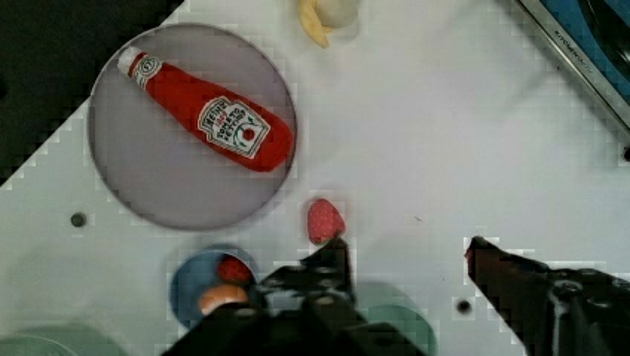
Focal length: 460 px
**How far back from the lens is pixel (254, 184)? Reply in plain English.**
I'd estimate 550 mm.

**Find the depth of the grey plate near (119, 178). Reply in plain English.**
I'd say 548 mm.

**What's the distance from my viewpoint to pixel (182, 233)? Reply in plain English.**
The camera is 553 mm from pixel (182, 233).

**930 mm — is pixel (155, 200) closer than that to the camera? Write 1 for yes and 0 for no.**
1

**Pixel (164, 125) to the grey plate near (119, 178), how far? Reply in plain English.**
I'd say 83 mm.

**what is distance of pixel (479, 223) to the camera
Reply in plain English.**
I'd say 550 mm.

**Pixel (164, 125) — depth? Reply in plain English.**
The depth is 549 mm.

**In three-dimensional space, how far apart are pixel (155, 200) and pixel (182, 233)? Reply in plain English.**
About 50 mm apart.

